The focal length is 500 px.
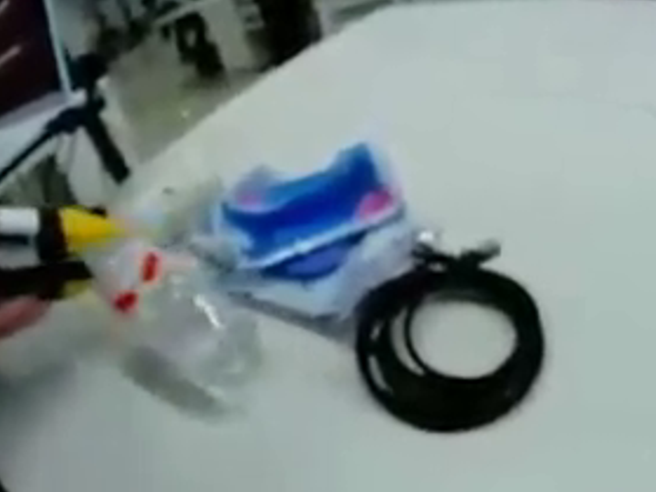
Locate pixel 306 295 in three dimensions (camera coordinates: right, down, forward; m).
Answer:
(-0.014, 0.033, 0.332)

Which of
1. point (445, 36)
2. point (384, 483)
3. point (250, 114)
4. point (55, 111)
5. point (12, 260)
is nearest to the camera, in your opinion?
point (384, 483)

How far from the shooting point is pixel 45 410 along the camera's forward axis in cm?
33.2

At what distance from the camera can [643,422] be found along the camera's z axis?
0.632 feet

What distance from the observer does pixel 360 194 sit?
0.392 m

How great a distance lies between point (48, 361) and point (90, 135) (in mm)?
460

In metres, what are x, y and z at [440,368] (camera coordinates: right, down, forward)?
(0.062, 0.066, 0.260)

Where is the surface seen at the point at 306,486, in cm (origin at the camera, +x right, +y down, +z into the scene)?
(-1.1, 11.8, 22.7)

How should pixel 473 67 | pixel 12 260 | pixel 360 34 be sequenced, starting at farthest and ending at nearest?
pixel 360 34
pixel 473 67
pixel 12 260

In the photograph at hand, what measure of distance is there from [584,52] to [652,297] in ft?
1.537

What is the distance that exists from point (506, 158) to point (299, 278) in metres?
0.210

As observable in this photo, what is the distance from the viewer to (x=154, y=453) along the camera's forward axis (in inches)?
10.68

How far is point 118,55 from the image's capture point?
4.466 meters

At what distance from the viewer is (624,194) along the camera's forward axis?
328 millimetres

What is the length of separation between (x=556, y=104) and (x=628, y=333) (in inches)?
12.40

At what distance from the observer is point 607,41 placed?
599 mm

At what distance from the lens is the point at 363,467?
227 millimetres

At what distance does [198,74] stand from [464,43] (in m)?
4.140

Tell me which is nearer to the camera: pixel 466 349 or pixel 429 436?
pixel 429 436

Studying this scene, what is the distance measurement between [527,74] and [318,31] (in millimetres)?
3075

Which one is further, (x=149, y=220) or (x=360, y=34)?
(x=360, y=34)

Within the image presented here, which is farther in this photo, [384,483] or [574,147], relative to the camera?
[574,147]

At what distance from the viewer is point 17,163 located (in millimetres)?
492
